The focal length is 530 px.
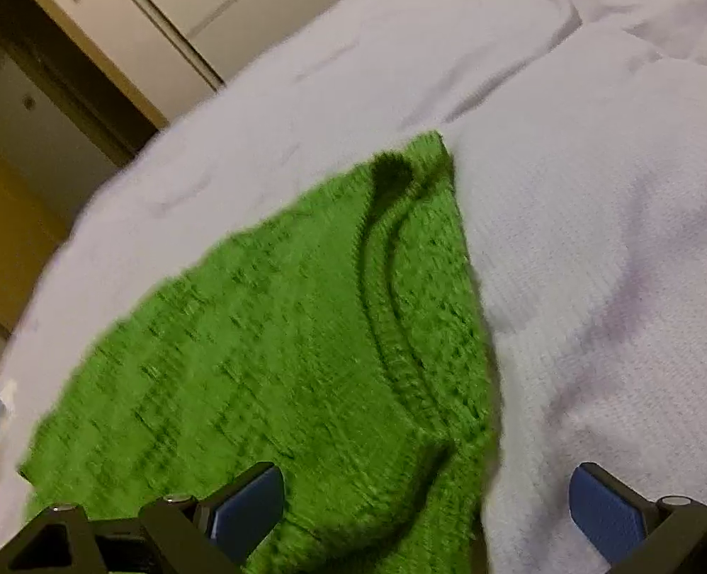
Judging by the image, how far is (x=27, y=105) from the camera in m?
3.191

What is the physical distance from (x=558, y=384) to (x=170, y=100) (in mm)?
2494

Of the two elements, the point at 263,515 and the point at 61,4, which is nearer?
the point at 263,515

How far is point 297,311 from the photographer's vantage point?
229 millimetres

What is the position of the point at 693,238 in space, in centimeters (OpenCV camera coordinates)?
(12.3, -2.1, 16.3)

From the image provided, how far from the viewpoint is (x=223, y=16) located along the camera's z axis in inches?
82.63

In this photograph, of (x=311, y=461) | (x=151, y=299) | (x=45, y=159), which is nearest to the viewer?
(x=311, y=461)

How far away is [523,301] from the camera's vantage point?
19.1 cm

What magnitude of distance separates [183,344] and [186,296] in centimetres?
4.7

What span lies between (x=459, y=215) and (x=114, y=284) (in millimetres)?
580

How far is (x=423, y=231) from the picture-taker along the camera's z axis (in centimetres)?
23.8

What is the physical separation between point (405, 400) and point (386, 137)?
1.039ft

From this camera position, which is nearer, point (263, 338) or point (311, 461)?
point (311, 461)

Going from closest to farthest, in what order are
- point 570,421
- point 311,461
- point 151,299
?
point 570,421, point 311,461, point 151,299

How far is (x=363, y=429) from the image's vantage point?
6.83 inches

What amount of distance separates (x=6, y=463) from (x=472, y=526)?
662mm

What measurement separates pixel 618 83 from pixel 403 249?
0.177 metres

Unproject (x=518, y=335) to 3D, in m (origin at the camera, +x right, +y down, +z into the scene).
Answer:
(0.059, 0.017, 0.183)

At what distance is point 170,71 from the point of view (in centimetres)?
219.5

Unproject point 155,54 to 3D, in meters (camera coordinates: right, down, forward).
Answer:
(-0.931, -1.076, 2.133)

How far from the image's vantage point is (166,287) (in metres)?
0.356

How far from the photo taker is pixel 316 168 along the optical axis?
1.661 ft

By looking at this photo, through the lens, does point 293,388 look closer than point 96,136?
Yes
